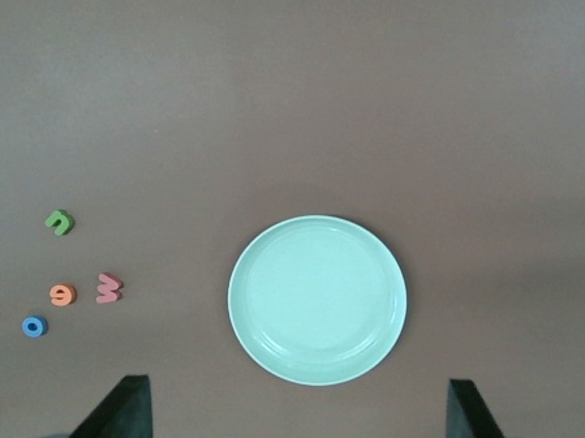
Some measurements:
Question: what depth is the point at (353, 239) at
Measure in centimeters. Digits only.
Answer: 55.7

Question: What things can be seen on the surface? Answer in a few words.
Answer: A plate and four small colourful letter-shaped pieces

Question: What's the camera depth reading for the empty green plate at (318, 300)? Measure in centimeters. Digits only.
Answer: 57.8

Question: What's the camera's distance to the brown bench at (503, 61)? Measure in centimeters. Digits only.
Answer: 51.1

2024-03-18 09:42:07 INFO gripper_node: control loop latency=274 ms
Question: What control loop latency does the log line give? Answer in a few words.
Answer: 274 ms

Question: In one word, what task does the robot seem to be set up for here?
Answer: Sorting

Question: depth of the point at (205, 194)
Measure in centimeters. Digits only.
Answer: 57.6

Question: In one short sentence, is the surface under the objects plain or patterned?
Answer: The surface is plain, with no bold pattern.

